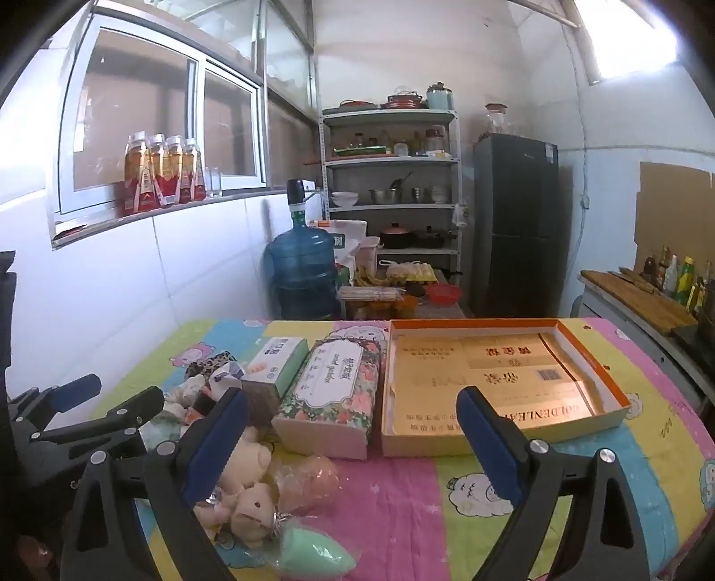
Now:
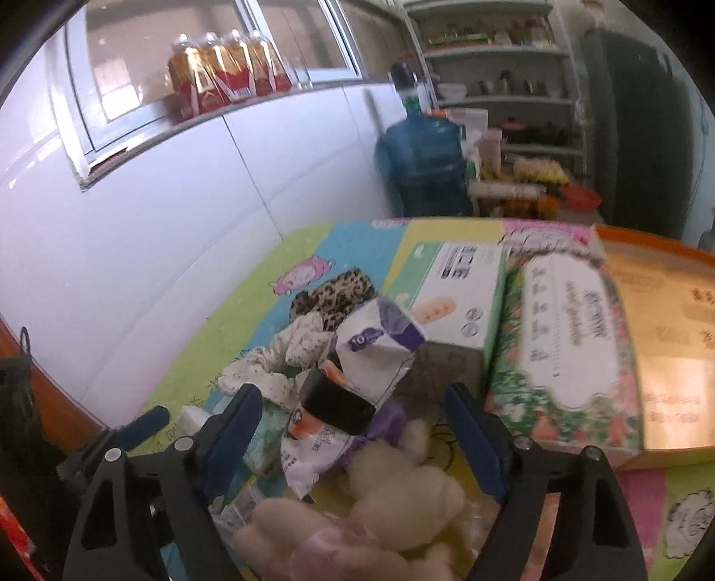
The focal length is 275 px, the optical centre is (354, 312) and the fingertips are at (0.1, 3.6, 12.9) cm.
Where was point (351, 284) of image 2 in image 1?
[223, 360]
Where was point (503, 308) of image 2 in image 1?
[299, 368]
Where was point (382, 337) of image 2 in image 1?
[228, 375]
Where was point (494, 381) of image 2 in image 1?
[283, 399]
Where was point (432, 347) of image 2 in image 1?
[253, 384]
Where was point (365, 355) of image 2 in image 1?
[221, 383]
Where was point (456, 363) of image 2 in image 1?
[265, 392]
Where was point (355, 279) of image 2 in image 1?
[226, 358]
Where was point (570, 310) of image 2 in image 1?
[330, 367]
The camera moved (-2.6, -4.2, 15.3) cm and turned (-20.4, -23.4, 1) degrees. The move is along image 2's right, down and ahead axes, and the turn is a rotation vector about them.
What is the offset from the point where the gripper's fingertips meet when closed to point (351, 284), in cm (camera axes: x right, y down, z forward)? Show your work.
Same point in image 1: (223, 360)
Lens distortion: too large to triangulate
Depth by eye ≈ 25.2 cm
Right of the camera = (x − centre x) × depth / focal length = (351 − 354) × 25.2 / 275 = -0.3 cm
Down from the camera = (y − centre y) × depth / focal length = (284 − 312) × 25.2 / 275 = -2.6 cm
Offset = (right, down, depth) − fingertips = (-0.3, -2.6, 25.2) − (0.1, 3.6, 12.9) = (-0.4, -6.2, 12.3) cm
Would closing now pinch that exact spot? no
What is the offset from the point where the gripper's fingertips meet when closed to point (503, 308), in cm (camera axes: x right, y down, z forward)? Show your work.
Same point in image 1: (299, 368)
Lens distortion: too large to triangulate
Depth by eye ≈ 14.2 cm
Right of the camera ≈ 8.6 cm
Down from the camera ≈ -0.2 cm
Offset = (right, down, depth) − fingertips = (8.6, -0.2, 14.2) − (0.1, 3.6, 12.9) = (8.5, -3.8, 1.3) cm
Would closing now pinch that exact spot? no
